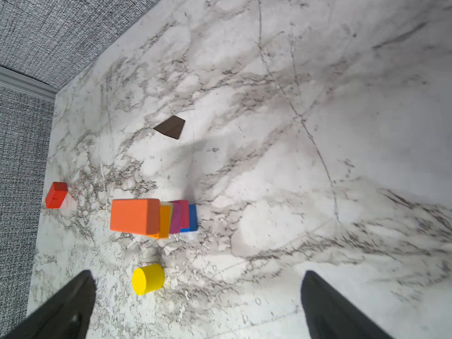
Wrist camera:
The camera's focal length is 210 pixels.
Which way across the photo must the yellow cylinder be dragged so that it reaches the red block located at column 58, row 190? Answer right or left. Format: JSON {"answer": "left"}
The red block located at column 58, row 190 is where the orange block located at column 134, row 214 has to end up. Which way does it move, left or right? Format: JSON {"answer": "left"}
Compared with the orange block located at column 134, row 214, is the red block located at column 58, row 190 closer to the camera or farther from it? Format: JSON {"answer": "farther"}
The yellow cylinder stays put while the red block located at column 58, row 190 is moved to it. Is that move closer to the camera or farther from the camera? Format: JSON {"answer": "closer"}
